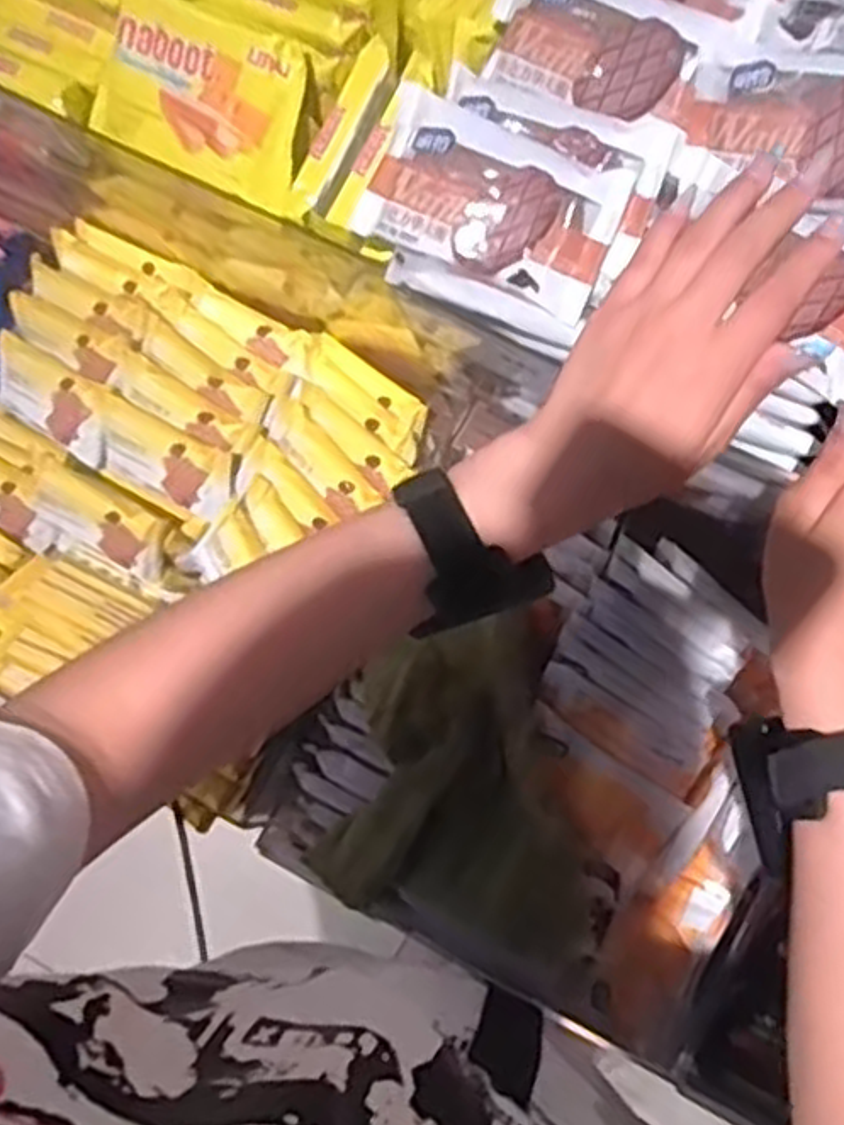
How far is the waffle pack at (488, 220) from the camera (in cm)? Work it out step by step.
Edge pixels: (364, 150), (608, 251)
Physical size ≈ 11.4 cm
Apparent size = √((608 - 364)² + (251 - 150)²) = 264 px
Focal length ≈ 1030 px
Distance = focal length × physical size / apparent size = 1030 × 11.4 / 264 = 44.5 cm
